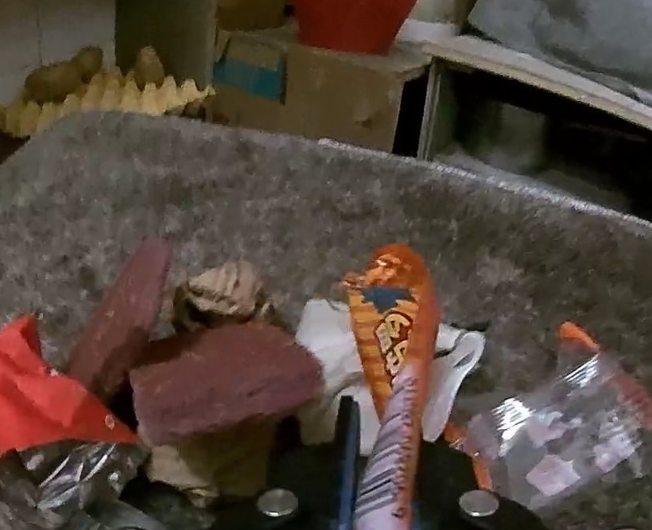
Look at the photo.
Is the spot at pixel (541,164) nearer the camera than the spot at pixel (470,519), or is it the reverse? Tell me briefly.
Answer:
The spot at pixel (470,519).
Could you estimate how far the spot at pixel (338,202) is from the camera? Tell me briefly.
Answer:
Approximately 34.7 cm.
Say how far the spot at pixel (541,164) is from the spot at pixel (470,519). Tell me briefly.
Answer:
85.5 cm or so.
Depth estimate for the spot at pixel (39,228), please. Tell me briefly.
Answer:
I'd estimate 30.5 cm.
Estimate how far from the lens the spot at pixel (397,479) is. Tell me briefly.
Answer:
Approximately 8.5 cm.
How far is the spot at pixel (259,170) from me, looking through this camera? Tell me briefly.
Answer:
Somewhere near 37.2 cm.
